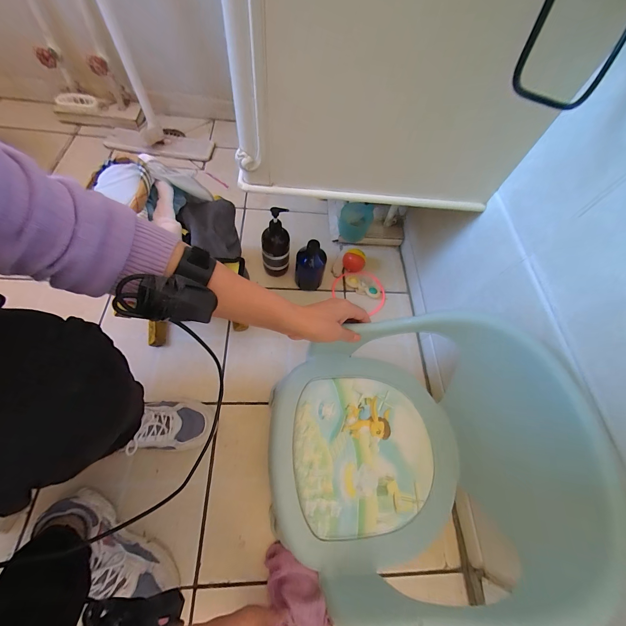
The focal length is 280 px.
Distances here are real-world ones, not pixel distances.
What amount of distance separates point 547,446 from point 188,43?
1.405 m

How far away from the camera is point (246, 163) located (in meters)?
0.448

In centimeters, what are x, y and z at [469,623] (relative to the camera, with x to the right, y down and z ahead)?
(15.3, 30.3, 27.6)

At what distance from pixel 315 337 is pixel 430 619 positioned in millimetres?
312

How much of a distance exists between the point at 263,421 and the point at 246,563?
0.245m

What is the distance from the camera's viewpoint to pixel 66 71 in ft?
3.292

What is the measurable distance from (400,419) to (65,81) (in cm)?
155.1

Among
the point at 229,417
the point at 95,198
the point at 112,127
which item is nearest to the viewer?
the point at 95,198

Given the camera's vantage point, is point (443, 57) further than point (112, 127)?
No

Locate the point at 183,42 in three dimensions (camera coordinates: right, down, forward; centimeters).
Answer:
(-43.2, -89.8, 94.0)

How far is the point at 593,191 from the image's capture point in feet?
1.139

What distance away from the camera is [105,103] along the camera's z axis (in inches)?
42.03

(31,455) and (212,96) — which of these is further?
(212,96)

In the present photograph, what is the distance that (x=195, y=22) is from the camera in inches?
35.06

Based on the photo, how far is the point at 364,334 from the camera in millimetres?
431

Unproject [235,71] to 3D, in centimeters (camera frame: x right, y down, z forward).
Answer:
(-10.2, -31.8, 37.1)

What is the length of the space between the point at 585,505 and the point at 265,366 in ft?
1.849

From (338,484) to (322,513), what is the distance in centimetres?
4.2

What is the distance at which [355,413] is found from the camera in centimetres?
46.3

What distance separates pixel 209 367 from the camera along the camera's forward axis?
686mm

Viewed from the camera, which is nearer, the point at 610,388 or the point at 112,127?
the point at 610,388

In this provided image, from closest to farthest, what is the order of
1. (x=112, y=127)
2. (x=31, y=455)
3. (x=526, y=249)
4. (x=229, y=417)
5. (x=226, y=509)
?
(x=31, y=455) < (x=526, y=249) < (x=226, y=509) < (x=229, y=417) < (x=112, y=127)

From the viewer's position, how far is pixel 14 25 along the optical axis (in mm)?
852
